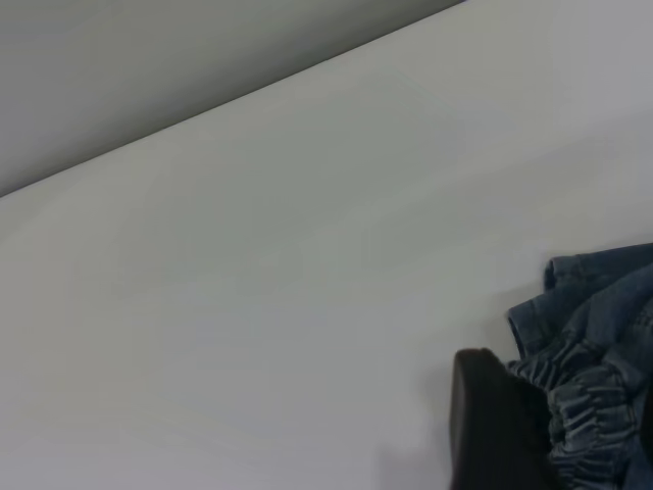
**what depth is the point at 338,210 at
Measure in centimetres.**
Estimated at 46.3 cm.

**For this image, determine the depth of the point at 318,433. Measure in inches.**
Its depth is about 16.3 in.

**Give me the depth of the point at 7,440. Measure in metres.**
Estimated at 0.465 m.

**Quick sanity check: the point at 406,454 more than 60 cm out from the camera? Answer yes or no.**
No

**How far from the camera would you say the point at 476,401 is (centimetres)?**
It's 10.4 cm away.

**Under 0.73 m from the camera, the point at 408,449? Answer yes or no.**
Yes

